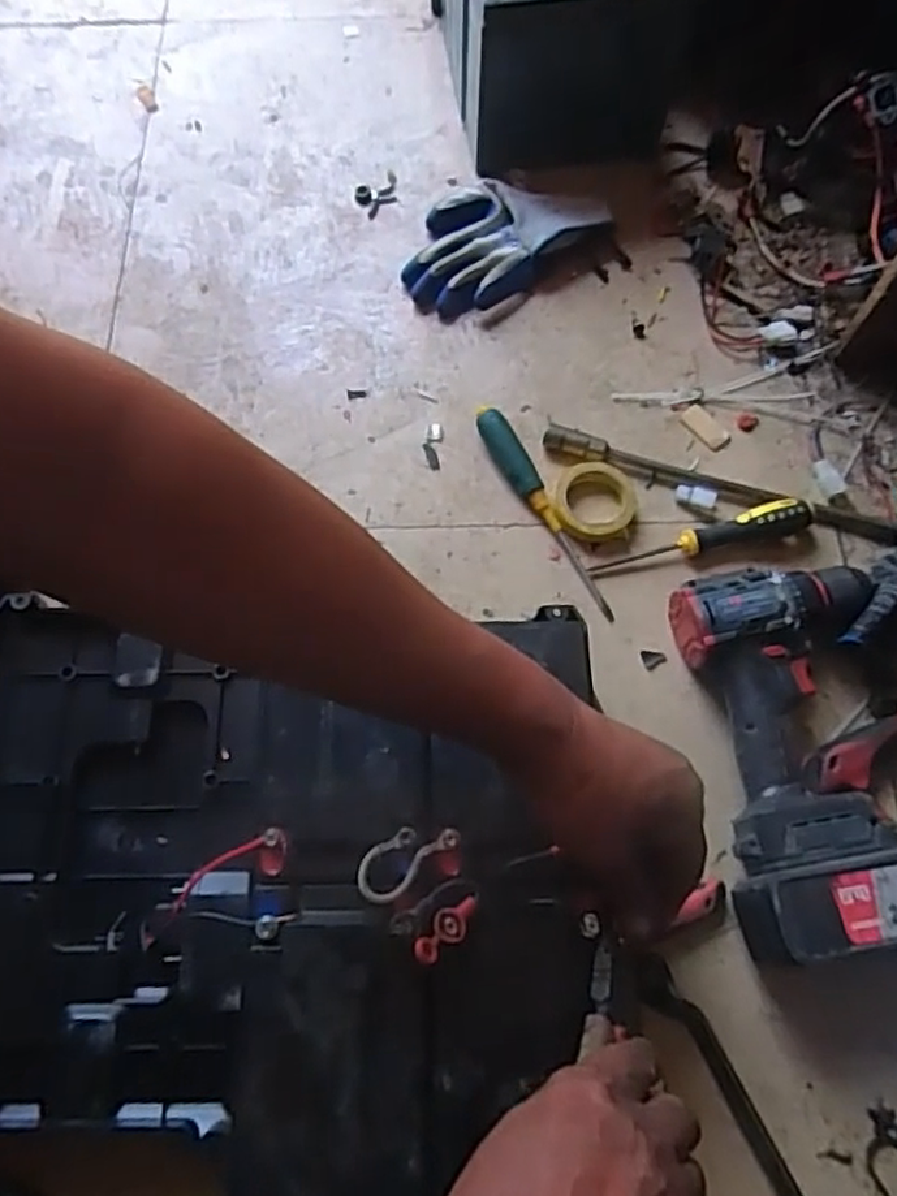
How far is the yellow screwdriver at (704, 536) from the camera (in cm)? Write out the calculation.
Opposite edges: (596, 569), (812, 510)
True size across the line of sight ≈ 17.1 cm
Size in the image = √((812 - 596)² + (569 - 510)²) = 224 px
Focal length ≈ 830 px
Distance = focal length × true size / size in the image = 830 × 17.1 / 224 = 63.4 cm
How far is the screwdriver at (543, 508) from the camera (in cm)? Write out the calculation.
Opposite edges: (482, 407), (609, 621)
True size across the line of sight ≈ 19.5 cm
Size in the image = √((609 - 482)² + (621 - 407)²) = 249 px
Distance = focal length × true size / size in the image = 830 × 19.5 / 249 = 65.0 cm
